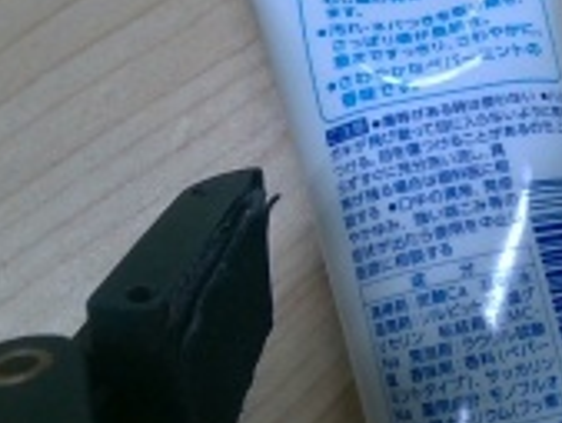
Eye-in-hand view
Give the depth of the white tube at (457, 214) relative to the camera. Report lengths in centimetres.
10.5 centimetres.
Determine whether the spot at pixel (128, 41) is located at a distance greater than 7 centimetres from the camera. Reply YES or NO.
YES.
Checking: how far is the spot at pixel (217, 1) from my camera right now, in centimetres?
14.2 centimetres.
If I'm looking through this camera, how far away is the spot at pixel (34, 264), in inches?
5.6 inches.
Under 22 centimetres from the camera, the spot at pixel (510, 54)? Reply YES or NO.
YES.
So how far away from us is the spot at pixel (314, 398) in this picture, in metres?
0.134 metres.
